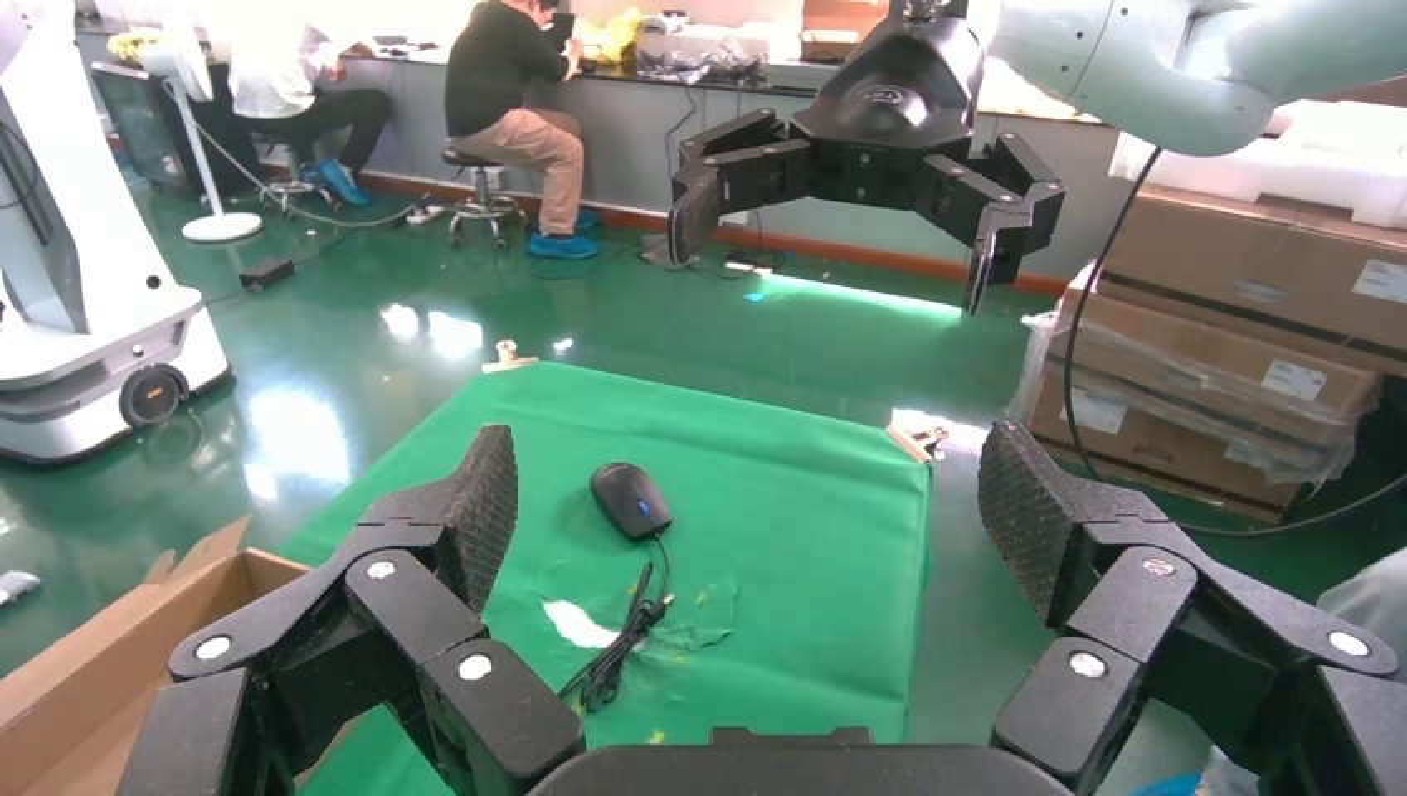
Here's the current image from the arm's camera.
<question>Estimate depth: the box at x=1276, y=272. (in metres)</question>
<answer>Somewhere near 1.579 m.</answer>
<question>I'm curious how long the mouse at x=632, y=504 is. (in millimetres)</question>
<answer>Estimated 91 mm.</answer>
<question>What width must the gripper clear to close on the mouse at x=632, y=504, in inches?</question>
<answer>Just about 2.4 in.</answer>
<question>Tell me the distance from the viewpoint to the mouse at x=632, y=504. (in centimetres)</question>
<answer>That's 71.6 cm.</answer>
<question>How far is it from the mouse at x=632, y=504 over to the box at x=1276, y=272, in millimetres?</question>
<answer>~1636 mm</answer>
